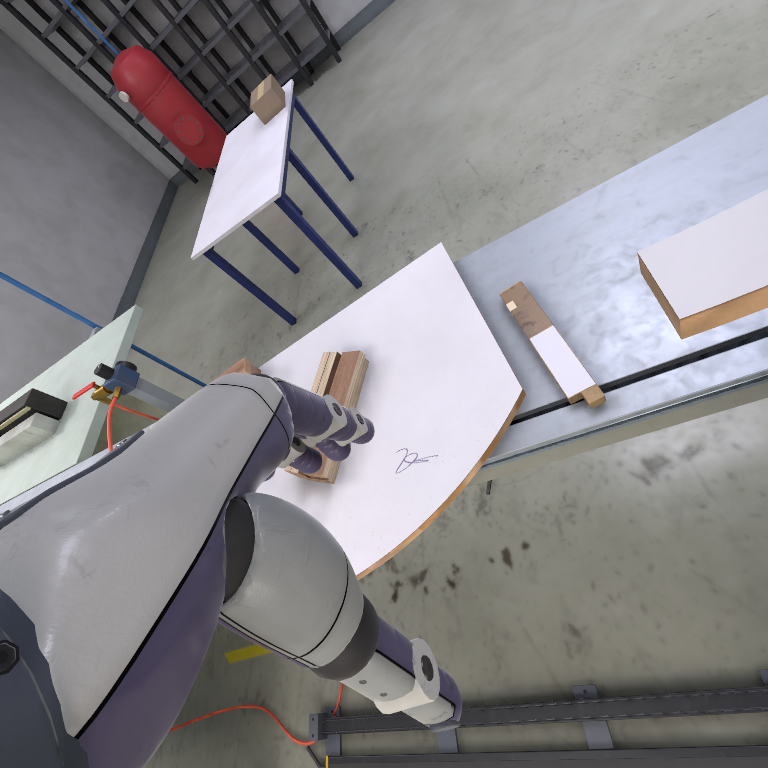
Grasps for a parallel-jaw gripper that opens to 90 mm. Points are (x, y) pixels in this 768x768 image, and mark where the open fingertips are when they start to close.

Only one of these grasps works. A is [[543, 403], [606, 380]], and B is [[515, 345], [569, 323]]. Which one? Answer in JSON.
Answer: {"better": "B", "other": "off_balance"}

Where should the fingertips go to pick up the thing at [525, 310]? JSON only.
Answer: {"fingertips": [[528, 353], [566, 331]]}

